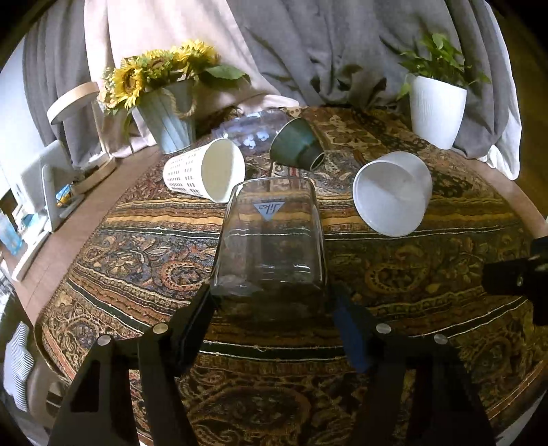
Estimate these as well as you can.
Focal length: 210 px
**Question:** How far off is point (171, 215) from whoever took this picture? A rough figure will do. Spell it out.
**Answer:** two hundred thirty-six millimetres

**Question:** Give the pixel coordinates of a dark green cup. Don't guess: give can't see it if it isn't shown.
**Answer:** (294, 144)

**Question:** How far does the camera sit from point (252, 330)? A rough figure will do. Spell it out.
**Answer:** one hundred twenty-six millimetres

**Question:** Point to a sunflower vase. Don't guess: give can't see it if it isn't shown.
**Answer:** (167, 116)

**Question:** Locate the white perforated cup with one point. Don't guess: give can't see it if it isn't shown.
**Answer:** (206, 171)

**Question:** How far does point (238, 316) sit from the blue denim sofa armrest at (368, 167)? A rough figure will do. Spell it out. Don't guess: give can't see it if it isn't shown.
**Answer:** can't see it

